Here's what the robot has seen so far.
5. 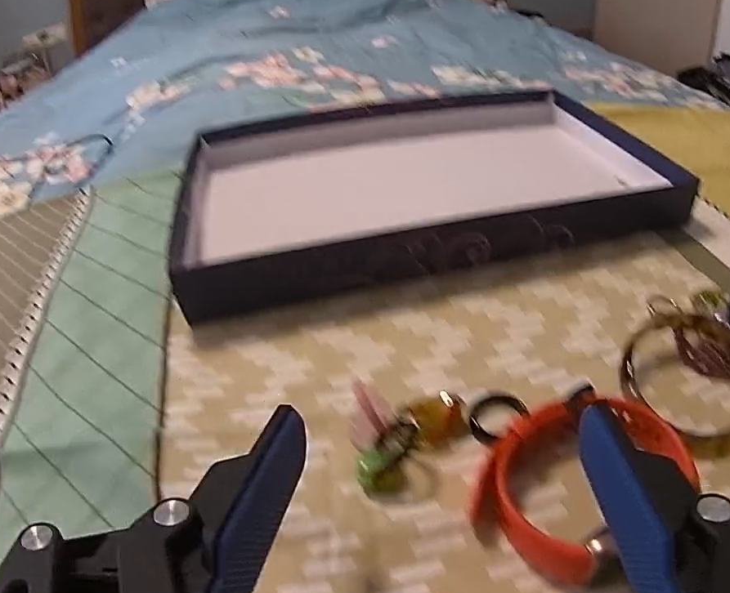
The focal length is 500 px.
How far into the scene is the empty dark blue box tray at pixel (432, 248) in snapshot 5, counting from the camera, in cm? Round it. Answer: Close to 23 centimetres.
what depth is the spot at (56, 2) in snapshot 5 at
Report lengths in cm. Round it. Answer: Estimated at 177 centimetres.
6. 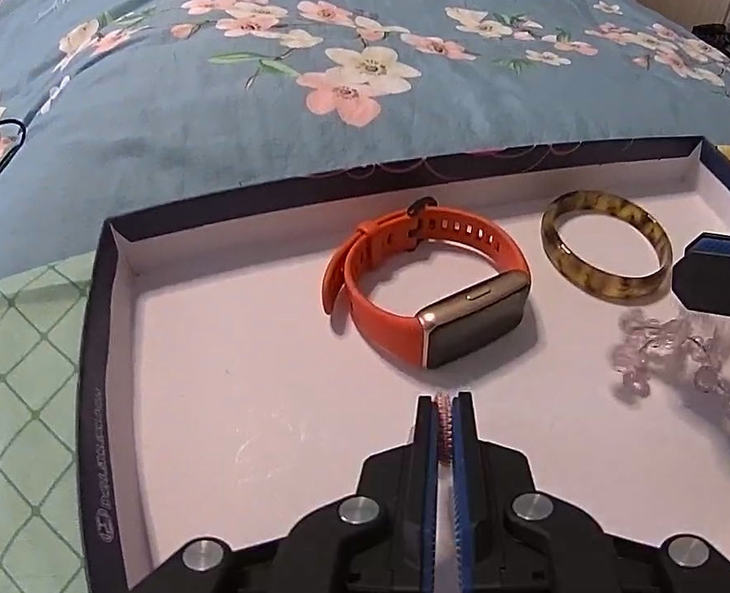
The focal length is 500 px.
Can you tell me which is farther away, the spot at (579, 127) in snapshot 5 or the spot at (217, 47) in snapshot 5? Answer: The more distant is the spot at (217, 47) in snapshot 5.
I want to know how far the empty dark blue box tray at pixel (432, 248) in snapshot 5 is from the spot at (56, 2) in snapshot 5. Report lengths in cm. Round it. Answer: It comes to 258 centimetres.
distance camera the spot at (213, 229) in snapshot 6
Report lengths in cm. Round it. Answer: 19 centimetres from the camera.
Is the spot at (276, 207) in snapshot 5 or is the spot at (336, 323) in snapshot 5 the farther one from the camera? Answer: The spot at (276, 207) in snapshot 5 is more distant.
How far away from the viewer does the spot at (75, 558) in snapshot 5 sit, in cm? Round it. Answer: About 7 centimetres from the camera.
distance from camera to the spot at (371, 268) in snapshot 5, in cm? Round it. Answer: Its depth is about 23 centimetres.
